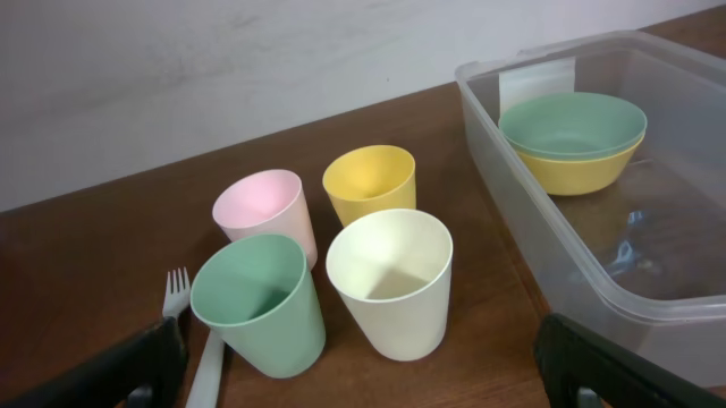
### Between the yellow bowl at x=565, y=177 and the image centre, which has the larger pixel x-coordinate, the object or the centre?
the object

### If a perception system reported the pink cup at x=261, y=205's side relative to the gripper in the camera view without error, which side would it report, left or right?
left

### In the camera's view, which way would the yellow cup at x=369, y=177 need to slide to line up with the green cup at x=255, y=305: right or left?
left

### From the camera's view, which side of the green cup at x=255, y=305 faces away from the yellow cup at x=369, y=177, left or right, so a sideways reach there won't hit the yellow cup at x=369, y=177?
left

